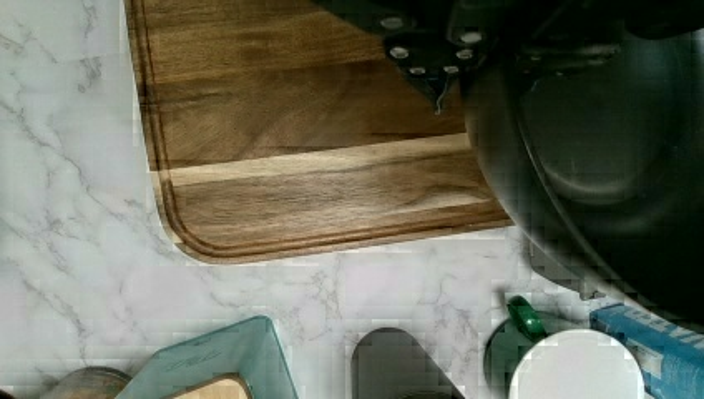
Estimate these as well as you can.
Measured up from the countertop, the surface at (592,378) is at 3 in.
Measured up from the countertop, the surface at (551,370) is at 3 in.
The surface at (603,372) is 3 in above the countertop.
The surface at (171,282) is 0 in above the countertop.
